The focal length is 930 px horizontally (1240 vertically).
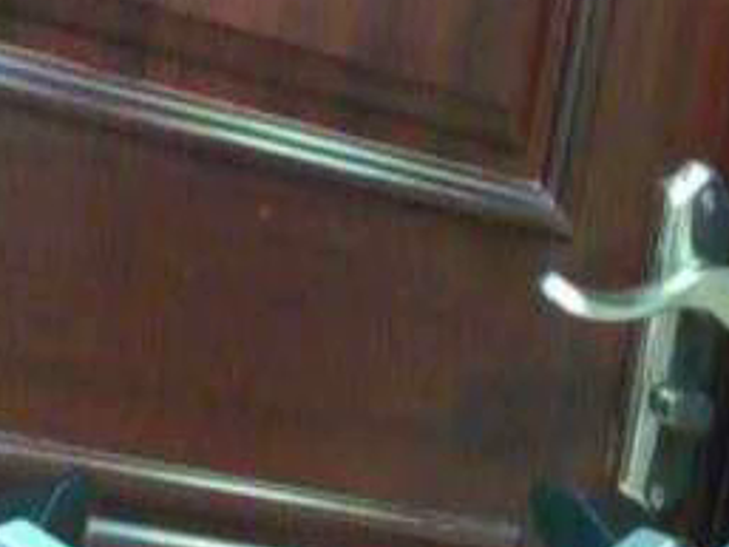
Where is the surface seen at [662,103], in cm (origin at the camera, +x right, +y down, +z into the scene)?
(15.8, -6.9, 50.9)

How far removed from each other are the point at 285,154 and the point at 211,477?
0.130 metres

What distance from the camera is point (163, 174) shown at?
0.446 metres

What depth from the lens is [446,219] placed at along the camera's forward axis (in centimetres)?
48.6

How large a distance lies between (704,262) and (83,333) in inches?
12.81

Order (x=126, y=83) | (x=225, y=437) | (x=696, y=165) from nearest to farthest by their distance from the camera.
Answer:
(x=126, y=83) → (x=225, y=437) → (x=696, y=165)

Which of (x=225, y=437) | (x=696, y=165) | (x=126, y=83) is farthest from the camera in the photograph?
(x=696, y=165)

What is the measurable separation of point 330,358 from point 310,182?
0.069 metres

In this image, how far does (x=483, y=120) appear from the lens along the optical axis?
0.486 m

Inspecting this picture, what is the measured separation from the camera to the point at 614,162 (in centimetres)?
50.7

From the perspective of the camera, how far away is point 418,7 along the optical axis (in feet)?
1.538

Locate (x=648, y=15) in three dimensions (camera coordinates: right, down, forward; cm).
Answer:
(14.9, -10.3, 50.0)

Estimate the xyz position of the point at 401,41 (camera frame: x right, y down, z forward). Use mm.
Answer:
(18, -89, 469)

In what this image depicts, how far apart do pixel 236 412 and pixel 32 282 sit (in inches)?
4.46

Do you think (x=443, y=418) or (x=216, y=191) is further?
(x=443, y=418)

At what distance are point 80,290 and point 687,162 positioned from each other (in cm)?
32.5

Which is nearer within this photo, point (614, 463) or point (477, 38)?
point (477, 38)

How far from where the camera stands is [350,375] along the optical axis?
1.592ft

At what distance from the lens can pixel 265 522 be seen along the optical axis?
1.592 ft

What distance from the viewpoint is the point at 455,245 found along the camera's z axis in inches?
19.27

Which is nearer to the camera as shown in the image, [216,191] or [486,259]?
[216,191]

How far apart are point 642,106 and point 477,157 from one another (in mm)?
93

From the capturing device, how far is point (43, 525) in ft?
0.564
